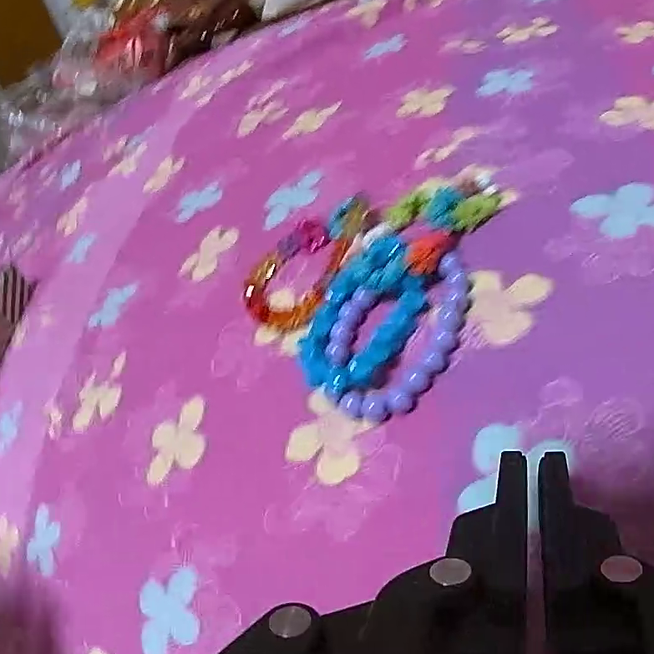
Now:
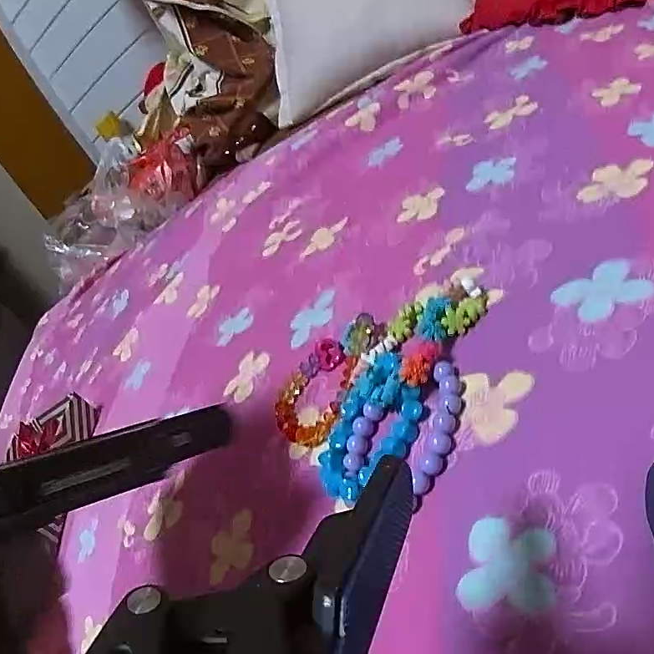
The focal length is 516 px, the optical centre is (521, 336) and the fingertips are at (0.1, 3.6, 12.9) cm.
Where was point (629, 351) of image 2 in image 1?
[653, 272]
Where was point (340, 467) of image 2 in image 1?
[323, 356]
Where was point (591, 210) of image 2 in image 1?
[615, 133]
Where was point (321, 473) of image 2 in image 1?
[300, 361]
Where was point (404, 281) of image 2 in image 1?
[404, 171]
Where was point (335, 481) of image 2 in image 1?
[318, 371]
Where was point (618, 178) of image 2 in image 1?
[643, 110]
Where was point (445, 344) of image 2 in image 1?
[453, 238]
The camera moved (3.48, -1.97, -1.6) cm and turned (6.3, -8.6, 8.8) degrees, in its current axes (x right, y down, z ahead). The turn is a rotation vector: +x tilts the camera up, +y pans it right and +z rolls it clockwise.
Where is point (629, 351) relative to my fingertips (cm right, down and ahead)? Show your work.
Same point in image 1: (653, 272)
Lens distortion: small
Corrected for the turn = (653, 272) rotated by (-6.3, 8.6, -8.8) degrees = (730, 301)
Shift in x = 730 - 629 = 101 px
Pixels from centre = 730 - 521 = 209 px
Depth = (focal length * move right - pixels from centre * move ahead) / shift = (516 * 3.48 - 209 * (-1.6)) / 101 = (1795.68 - (-334.4)) / 101 = 2130.08 / 101 = 21.1 cm
Right of the camera = (x - centre x) * depth / focal length = (629 - 521) * 21.1 / 516 = 4.4 cm
Down from the camera = (y - centre y) * depth / focal length = (351 - 336) * 21.1 / 516 = 0.6 cm
From the fingertips = (right, down, depth) - fingertips = (4.4, 0.6, 21.1) - (0.1, 3.6, 12.9) = (4.3, -3.0, 8.2) cm
Would closing now pinch that exact spot? no
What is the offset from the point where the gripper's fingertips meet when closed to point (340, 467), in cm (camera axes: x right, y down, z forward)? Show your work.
Same point in image 1: (323, 356)
Lens distortion: noticeable, but triangulation still works here
Corrected for the turn = (323, 356) rotated by (-6.3, 8.6, -8.8) degrees = (415, 435)
Shift in x = 415 - 340 = 75 px
Pixels from centre = 415 - 521 = -106 px
Depth = (focal length * move right - pixels from centre * move ahead) / shift = (516 * 3.48 - (-106) * (-1.6)) / 75 = (1795.68 - 169.6) / 75 = 1626.08 / 75 = 21.7 cm
Right of the camera: about -8.1 cm
Down from the camera: about 5.9 cm
From the fingertips = (right, down, depth) - fingertips = (-8.1, 5.9, 21.7) - (0.1, 3.6, 12.9) = (-8.2, 2.3, 8.8) cm
Would closing now pinch that exact spot? no
